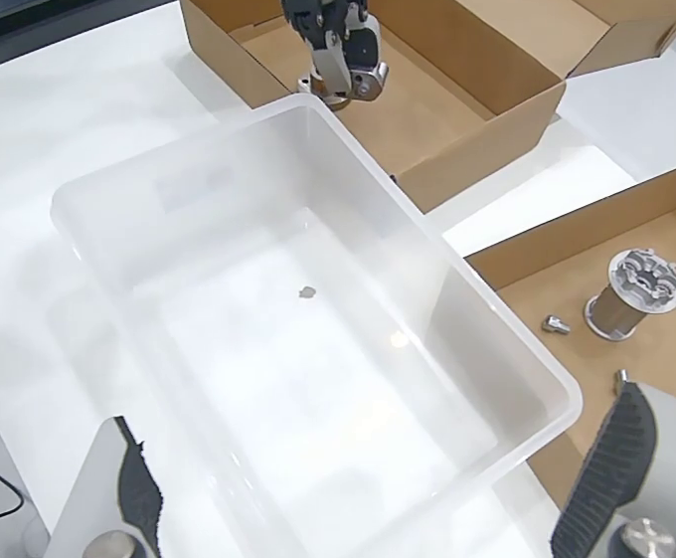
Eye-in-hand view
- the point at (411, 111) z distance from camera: 20.5 in
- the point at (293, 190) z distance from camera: 17.5 in
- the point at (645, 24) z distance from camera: 18.6 in
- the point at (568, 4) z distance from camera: 22.5 in
